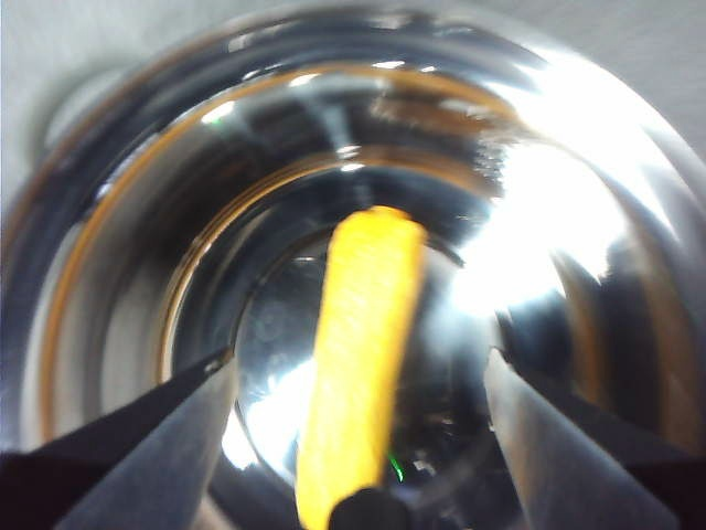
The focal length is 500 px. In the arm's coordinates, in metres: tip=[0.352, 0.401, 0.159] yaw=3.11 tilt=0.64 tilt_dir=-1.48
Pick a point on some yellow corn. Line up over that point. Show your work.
Yellow corn: at (363, 331)
Going straight down, the gripper lands at: (374, 371)
Offset right in the picture: about -0.003 m
Offset up in the picture: about 0.015 m
Picture right, in the arm's axes = (cos(yaw), sin(yaw)) = (cos(3.11), sin(3.11)) = (-1.000, 0.032)
Picture up, in the arm's axes = (-sin(yaw), cos(yaw)) = (-0.032, -1.000)
Move = offset right * picture right + offset up * picture up = -0.003 * (-1.000, 0.032) + 0.015 * (-0.032, -1.000) = (0.003, -0.015) m
Target = tip + move = (0.352, 0.401) + (0.003, -0.015) = (0.355, 0.386) m
Distance to move = sqrt(0.003^2 + (-0.015)^2) = 0.015 m
Already lined up (within 0.02 m)? 0.015 < 0.02, so yes
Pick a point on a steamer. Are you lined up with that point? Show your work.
Steamer: at (131, 221)
Going straight down, the gripper lands at: (374, 371)
Offset right in the picture: about -0.094 m
Offset up in the picture: about 0.056 m
Picture right, in the arm's axes = (cos(yaw), sin(yaw)) = (cos(3.11), sin(3.11)) = (-1.000, 0.032)
Picture up, in the arm's axes = (-sin(yaw), cos(yaw)) = (-0.032, -1.000)
Move = offset right * picture right + offset up * picture up = -0.094 * (-1.000, 0.032) + 0.056 * (-0.032, -1.000) = (0.092, -0.059) m
Target = tip + move = (0.352, 0.401) + (0.092, -0.059) = (0.444, 0.342) m
Distance to move = sqrt(0.092^2 + (-0.059)^2) = 0.109 m
Lined up (within 0.02 m)? 0.109 >= 0.02, so no
